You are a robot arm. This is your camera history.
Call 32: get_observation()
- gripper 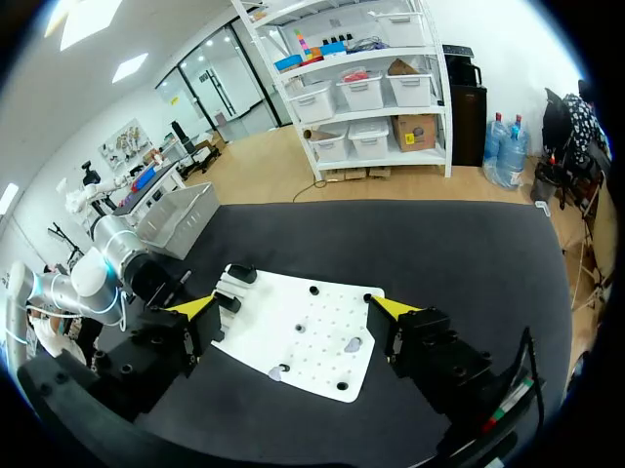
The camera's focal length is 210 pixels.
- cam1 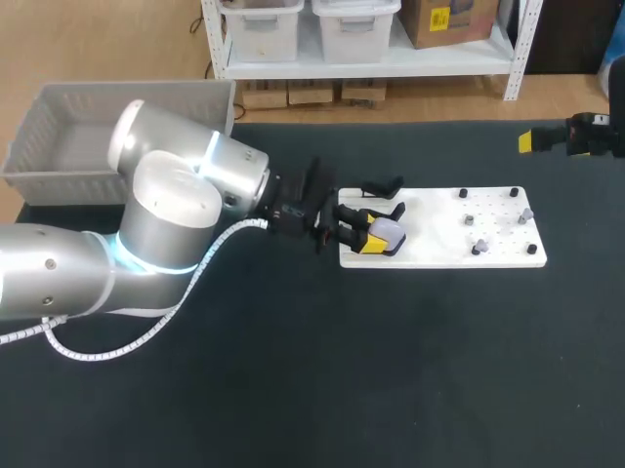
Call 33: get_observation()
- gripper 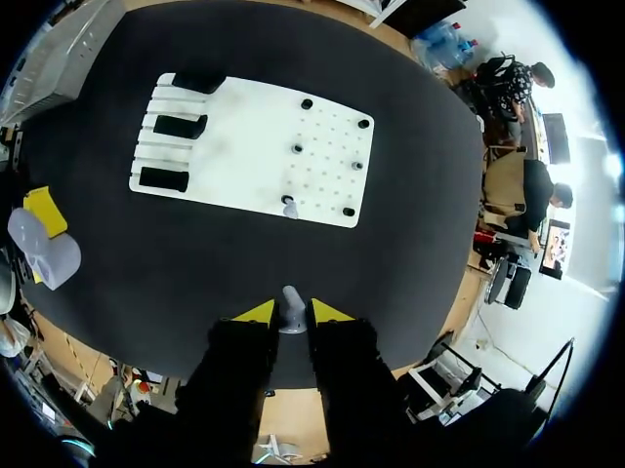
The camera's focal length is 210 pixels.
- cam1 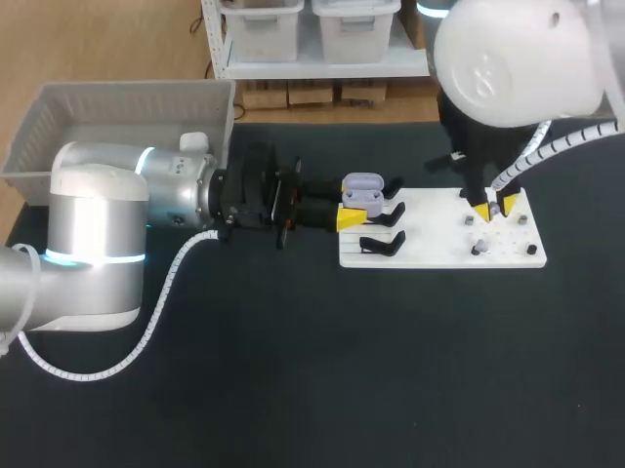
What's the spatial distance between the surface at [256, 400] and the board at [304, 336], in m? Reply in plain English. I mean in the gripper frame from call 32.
0.122 m or so.
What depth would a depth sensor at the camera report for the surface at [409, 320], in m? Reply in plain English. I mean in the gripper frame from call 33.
It's about 0.352 m away.
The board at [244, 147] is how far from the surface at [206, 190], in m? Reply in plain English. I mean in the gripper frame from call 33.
They're about 0.065 m apart.
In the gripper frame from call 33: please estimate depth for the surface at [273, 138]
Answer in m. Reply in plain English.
It's about 0.221 m away.
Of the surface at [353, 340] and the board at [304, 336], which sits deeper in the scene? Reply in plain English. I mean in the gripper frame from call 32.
The board at [304, 336], it's more distant.
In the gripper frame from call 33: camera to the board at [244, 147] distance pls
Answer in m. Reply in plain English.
Close to 0.215 m.
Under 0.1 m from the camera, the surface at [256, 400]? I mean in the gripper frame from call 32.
Nope.
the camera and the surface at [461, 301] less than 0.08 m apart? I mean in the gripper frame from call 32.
Nope.
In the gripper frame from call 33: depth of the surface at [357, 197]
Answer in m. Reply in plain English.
About 0.261 m.
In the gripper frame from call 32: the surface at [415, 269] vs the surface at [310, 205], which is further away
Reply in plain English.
The surface at [310, 205] is further.
